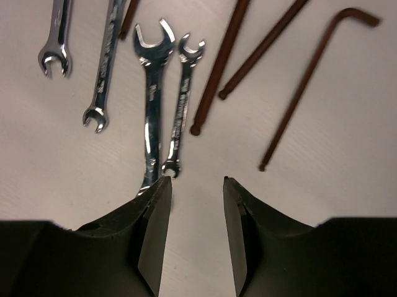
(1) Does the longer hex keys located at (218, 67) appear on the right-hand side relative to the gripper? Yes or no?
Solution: Yes.
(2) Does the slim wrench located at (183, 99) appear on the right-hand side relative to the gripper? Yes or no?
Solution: No.
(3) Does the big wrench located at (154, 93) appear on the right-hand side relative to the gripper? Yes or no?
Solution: No.
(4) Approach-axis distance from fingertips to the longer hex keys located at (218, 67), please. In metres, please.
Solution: 0.09m.
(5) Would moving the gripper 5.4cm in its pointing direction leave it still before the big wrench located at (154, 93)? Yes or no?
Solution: Yes.
